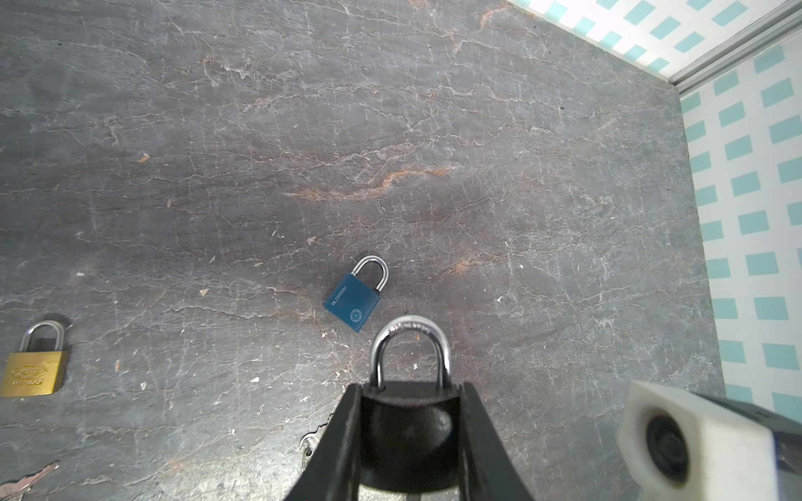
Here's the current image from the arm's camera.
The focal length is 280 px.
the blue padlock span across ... 1.4 in
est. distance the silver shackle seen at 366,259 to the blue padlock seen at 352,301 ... 1.5 in
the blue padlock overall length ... 2.4 in
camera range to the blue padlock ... 9.5 in
